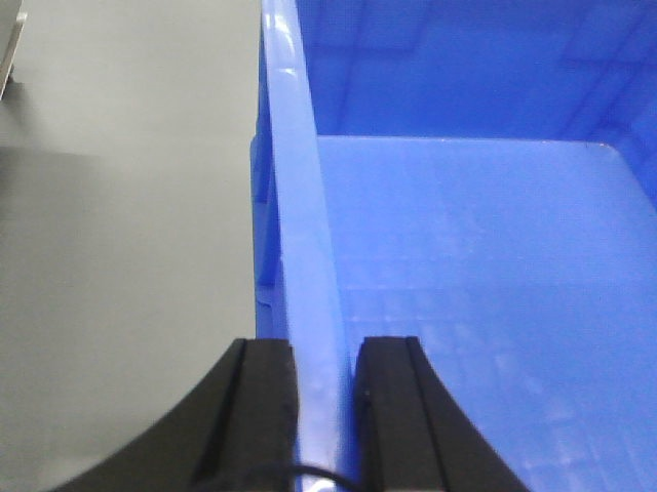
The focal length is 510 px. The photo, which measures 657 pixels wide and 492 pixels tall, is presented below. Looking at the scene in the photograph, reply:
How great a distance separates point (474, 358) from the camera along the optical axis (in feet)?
0.978

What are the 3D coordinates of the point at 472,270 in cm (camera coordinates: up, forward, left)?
(-3.2, 34.7, -10.8)

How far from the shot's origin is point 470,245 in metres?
0.354

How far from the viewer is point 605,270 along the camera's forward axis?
36.2cm

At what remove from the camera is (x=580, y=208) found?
1.299ft

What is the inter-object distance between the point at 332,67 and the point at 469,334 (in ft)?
0.647

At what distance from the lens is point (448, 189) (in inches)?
14.79

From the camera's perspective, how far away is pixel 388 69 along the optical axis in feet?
1.101

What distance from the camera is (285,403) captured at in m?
0.095

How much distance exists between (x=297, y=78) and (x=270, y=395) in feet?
0.364

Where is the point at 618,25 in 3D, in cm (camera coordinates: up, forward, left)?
(14.5, 37.4, -22.2)

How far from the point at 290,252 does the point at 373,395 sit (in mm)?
37

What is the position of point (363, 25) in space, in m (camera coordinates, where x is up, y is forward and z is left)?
(0.135, 0.349, -0.034)

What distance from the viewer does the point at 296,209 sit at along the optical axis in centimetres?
12.4

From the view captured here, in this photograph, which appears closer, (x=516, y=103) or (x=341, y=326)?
(x=341, y=326)

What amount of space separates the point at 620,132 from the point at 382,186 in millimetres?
224

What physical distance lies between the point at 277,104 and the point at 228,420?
0.095 metres

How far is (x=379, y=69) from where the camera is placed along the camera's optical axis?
346 mm

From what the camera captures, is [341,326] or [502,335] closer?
[341,326]

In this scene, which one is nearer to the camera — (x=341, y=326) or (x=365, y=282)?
(x=341, y=326)
